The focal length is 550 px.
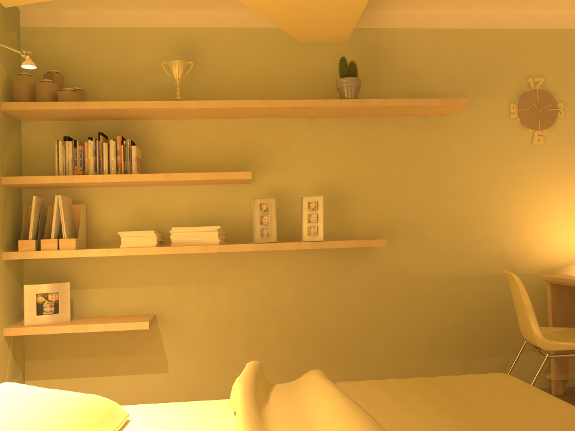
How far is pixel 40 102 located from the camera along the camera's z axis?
116 inches

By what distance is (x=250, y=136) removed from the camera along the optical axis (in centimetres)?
337

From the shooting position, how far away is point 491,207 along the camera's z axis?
3.52 meters

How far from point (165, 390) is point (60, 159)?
146 centimetres

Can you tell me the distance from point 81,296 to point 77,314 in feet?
0.35

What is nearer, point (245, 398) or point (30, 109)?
point (245, 398)

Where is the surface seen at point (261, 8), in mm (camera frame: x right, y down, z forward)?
(-128, -1035, 2752)

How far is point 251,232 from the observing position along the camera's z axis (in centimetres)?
335

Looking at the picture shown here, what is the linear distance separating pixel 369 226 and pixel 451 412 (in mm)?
1716

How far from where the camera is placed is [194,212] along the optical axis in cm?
331

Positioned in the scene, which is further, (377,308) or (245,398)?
(377,308)

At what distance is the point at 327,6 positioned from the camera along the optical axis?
2.76 meters

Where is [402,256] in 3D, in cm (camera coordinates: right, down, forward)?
(72, 25, 345)

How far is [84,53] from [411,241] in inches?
90.2

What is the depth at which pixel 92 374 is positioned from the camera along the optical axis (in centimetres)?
321

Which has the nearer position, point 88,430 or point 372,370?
point 88,430

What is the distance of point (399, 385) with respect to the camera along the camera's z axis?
2144 millimetres

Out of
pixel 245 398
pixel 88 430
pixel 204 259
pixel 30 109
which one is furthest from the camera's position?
pixel 204 259

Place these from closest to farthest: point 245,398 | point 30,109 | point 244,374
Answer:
1. point 245,398
2. point 244,374
3. point 30,109

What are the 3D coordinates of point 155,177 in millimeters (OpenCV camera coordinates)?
(-720, -209, 2998)

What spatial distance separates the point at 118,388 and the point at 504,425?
7.49ft

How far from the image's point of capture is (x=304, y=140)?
134 inches

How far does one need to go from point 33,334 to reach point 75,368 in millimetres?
307
